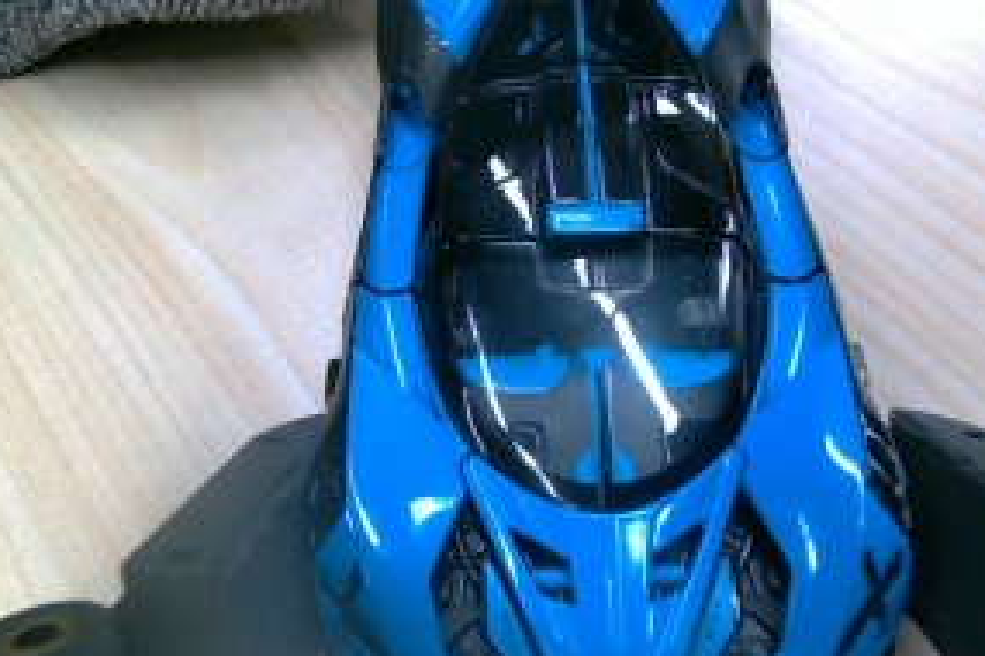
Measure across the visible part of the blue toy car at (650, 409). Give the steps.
Physical size ≈ 5.6 cm
Edges: (330, 409), (872, 409)
Size in pixels = 872 - 330 = 542 px
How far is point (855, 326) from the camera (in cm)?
12.4
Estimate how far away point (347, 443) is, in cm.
7.6
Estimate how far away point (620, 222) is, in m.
0.081
